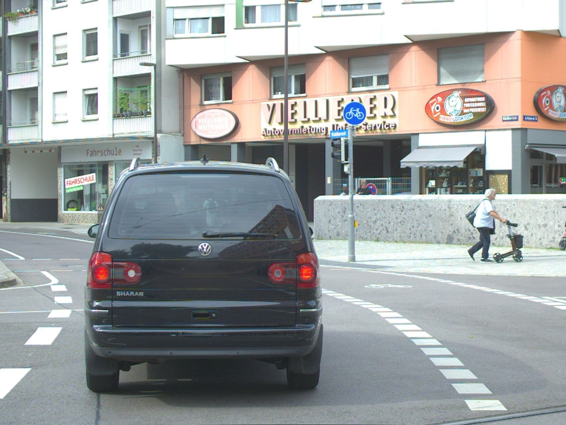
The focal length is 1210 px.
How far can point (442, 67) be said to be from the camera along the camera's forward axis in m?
44.5

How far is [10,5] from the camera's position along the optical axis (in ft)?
216

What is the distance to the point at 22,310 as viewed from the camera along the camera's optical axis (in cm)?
1567

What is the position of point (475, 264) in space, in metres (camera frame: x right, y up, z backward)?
(4.46, -1.19, -28.04)

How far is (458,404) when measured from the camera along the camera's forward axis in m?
8.81

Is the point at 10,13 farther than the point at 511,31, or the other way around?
the point at 10,13

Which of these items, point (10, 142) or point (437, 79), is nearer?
point (437, 79)

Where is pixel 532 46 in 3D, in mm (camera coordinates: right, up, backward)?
(8606, 5679, -41709)

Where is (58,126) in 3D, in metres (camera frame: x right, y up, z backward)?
(-11.18, 4.22, -60.35)

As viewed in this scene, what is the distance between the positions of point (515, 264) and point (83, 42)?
3564cm

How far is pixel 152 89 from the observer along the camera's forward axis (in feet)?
187

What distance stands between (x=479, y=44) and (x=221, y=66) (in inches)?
553

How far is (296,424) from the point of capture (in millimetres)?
7956

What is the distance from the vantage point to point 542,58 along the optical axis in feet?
138

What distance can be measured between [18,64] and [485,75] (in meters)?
28.7

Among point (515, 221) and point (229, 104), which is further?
point (229, 104)

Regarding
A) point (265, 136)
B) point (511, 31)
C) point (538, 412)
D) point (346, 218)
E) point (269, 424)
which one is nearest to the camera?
point (269, 424)

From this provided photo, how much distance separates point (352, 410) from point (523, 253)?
68.2ft

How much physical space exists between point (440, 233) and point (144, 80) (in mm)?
24940

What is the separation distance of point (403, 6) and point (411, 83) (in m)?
2.84

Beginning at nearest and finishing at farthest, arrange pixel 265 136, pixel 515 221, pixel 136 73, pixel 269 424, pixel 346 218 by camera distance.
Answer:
pixel 269 424
pixel 515 221
pixel 346 218
pixel 265 136
pixel 136 73

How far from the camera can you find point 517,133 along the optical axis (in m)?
42.3

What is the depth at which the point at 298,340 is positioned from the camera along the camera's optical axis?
26.7 feet
